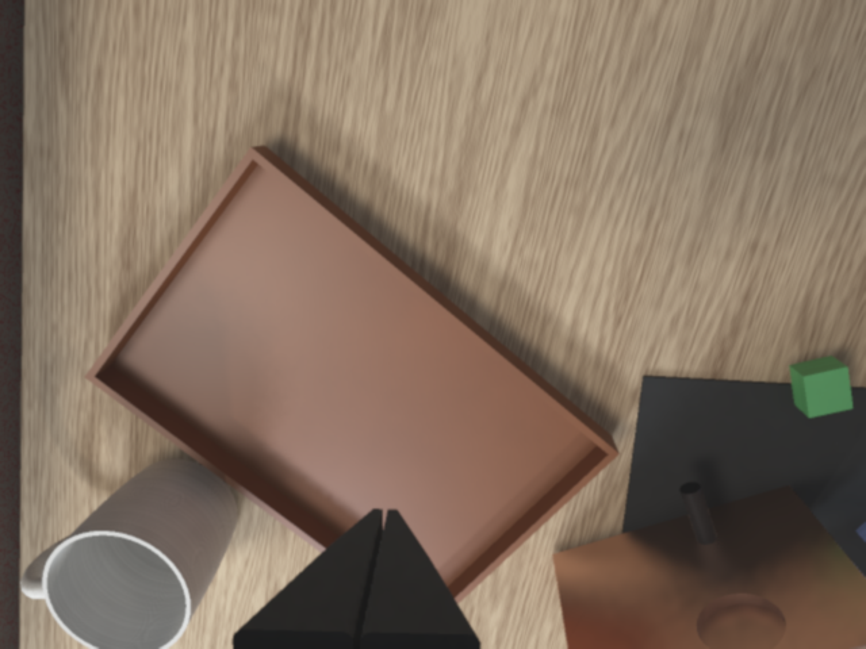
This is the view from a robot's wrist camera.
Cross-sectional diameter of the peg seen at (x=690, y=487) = 1.0 centimeters
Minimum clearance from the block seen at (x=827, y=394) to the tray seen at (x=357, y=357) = 9.2 centimeters
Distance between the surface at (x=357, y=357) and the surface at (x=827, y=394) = 23.2 centimeters
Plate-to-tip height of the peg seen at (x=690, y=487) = 3.1 centimeters
